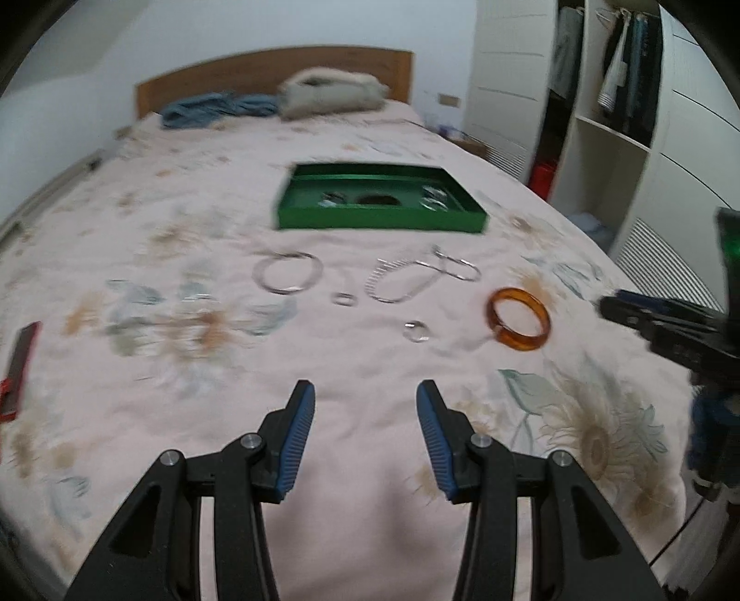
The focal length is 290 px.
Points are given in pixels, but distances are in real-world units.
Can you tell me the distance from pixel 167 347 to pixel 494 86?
6.815 ft

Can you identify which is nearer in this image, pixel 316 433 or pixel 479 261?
pixel 316 433

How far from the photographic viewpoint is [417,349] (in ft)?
0.776

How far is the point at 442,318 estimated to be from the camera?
26.2 cm

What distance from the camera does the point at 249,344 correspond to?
0.733 ft

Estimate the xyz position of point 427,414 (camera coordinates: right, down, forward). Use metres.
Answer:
(0.023, 0.039, 0.100)

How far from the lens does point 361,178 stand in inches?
20.14

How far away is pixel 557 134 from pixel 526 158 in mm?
264

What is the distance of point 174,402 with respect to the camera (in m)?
0.177

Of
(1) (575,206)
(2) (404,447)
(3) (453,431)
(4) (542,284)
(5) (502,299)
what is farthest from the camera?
(1) (575,206)

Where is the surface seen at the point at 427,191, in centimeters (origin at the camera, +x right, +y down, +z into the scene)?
(10.9, -21.6, 47.2)

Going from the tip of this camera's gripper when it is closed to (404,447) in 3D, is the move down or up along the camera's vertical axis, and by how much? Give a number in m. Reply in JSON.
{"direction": "down", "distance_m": 0.057}

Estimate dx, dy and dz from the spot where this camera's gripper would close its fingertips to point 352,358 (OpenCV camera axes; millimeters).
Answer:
(-11, 2, 95)

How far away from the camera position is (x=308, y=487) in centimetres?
15.1

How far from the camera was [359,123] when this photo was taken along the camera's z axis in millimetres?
1114

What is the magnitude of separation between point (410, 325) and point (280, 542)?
204mm

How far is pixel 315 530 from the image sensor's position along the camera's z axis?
13.1 centimetres

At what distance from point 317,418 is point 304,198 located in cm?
36.6

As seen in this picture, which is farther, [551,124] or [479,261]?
[551,124]

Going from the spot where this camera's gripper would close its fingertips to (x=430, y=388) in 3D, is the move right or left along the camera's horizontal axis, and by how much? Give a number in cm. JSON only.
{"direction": "right", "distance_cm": 2.5}

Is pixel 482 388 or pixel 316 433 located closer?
pixel 316 433

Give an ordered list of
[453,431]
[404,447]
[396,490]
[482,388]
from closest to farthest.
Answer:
[453,431]
[396,490]
[404,447]
[482,388]

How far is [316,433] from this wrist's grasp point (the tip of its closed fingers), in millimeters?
77

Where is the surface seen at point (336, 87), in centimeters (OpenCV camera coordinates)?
(-15.0, -109.8, 106.7)

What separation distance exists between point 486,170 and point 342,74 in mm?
1054

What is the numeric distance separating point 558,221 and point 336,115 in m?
1.153

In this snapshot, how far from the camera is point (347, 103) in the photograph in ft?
3.613
